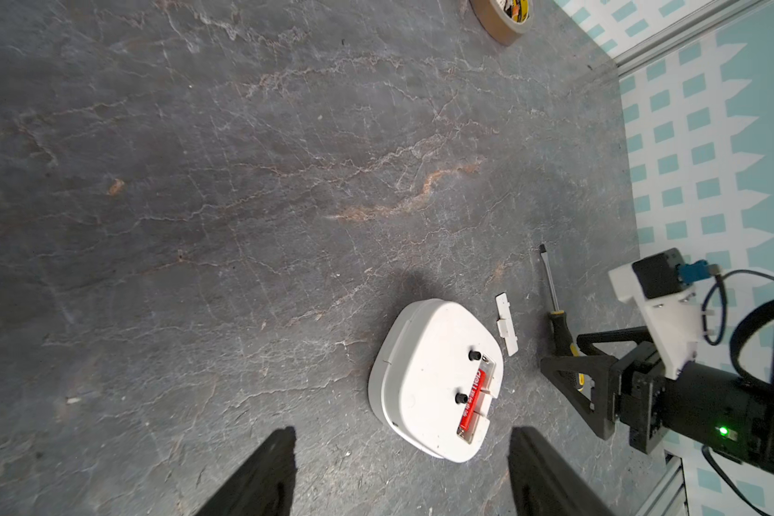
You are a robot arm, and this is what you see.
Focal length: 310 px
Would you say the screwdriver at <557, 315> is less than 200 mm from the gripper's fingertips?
no
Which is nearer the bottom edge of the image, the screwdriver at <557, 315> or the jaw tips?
the jaw tips
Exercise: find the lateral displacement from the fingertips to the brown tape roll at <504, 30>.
right by 117 mm
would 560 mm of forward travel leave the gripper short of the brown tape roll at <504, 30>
no
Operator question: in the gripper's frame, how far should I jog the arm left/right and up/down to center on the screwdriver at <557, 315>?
right by 180 mm; down by 112 mm
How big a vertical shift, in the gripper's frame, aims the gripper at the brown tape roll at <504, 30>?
up by 155 mm
